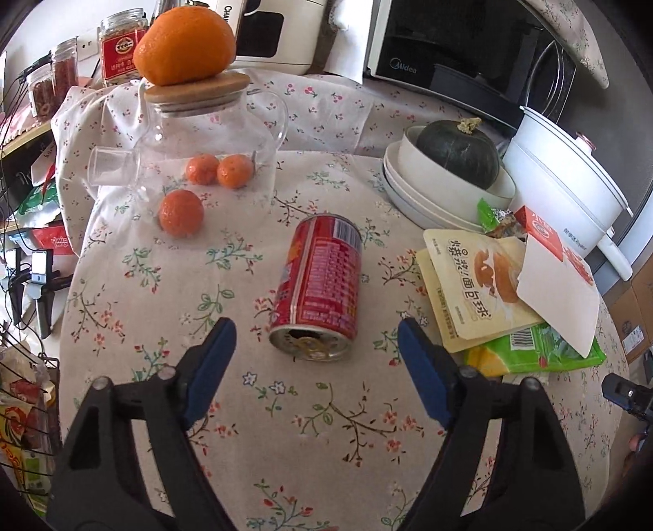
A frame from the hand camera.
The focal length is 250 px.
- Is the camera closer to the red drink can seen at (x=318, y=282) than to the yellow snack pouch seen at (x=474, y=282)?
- Yes.
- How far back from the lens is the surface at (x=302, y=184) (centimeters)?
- The depth is 27.0 cm.
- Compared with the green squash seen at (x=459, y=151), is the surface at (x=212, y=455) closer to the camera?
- Yes.
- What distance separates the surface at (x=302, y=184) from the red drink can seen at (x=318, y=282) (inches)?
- Somewhere around 6.5 in.
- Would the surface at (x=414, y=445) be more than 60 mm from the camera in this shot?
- Yes.
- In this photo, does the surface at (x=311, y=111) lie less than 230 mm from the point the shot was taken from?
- No.
